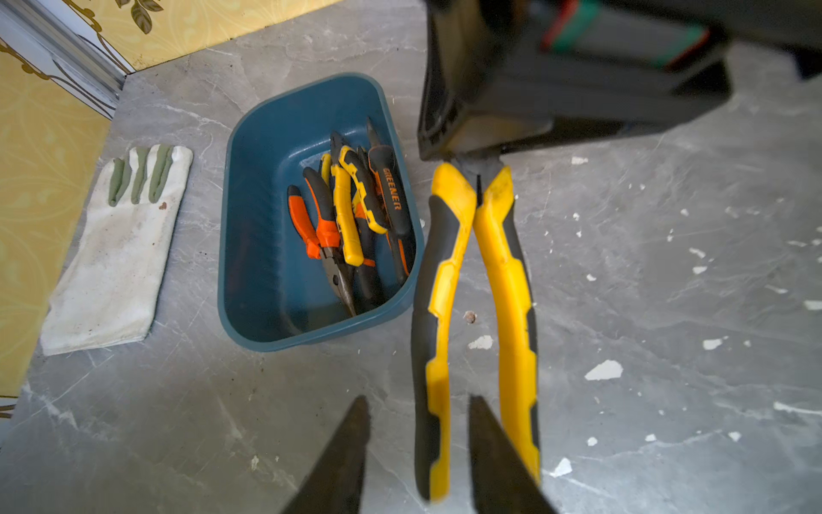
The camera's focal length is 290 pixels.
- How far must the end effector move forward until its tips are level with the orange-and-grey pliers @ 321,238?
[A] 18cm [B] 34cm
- [A] 18cm
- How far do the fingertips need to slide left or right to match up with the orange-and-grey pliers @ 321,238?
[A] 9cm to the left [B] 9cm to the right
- [A] 9cm to the left
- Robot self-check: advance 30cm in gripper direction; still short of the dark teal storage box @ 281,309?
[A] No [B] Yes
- [A] No
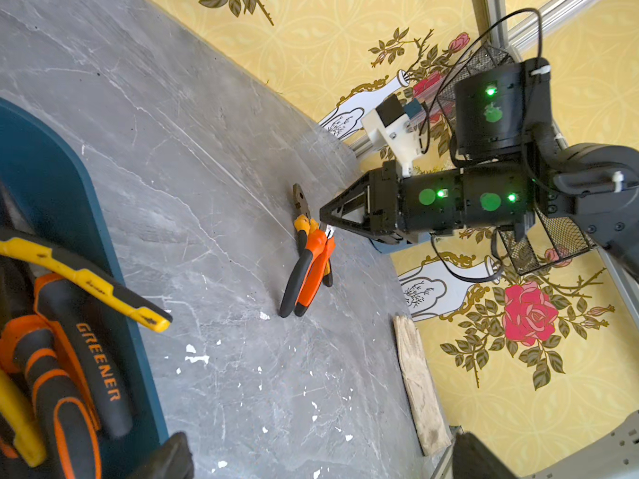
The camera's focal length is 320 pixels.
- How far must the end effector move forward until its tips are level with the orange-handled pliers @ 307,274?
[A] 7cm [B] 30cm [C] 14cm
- [B] 30cm
